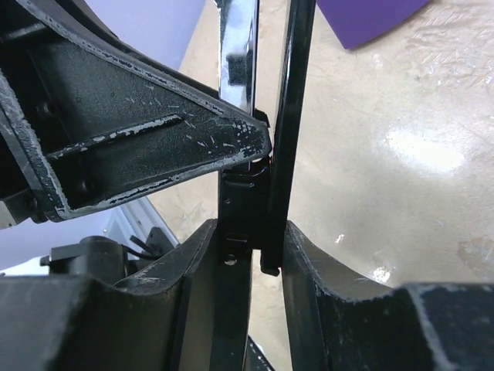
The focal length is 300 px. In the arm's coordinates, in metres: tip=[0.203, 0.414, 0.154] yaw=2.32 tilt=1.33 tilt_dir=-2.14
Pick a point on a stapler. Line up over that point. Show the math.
Stapler: pixel (292, 117)
Where the gripper would land: (375, 253)
Gap right in the image ≈ 0.045 m, after correcting for the viewing angle (in raw pixels, the point is left of the landing spot)
Gap up in the image ≈ 0.032 m
Image right, in the arm's axes = (cos(yaw), sin(yaw)) = (cos(2.32), sin(2.32)) = (-0.681, 0.732)
Image up, in the arm's axes = (-sin(yaw), cos(yaw)) = (-0.732, -0.681)
Move = gap right × image right + gap up × image up = 0.045 × (-0.681, 0.732) + 0.032 × (-0.732, -0.681) = (-0.054, 0.011) m
Target = tip + move = (0.203, 0.414) + (-0.054, 0.011) = (0.149, 0.425) m
Distance to move = √((-0.054)² + 0.011²) = 0.055 m
Already lined up (within 0.02 m)? 0.055 ≥ 0.02, so no
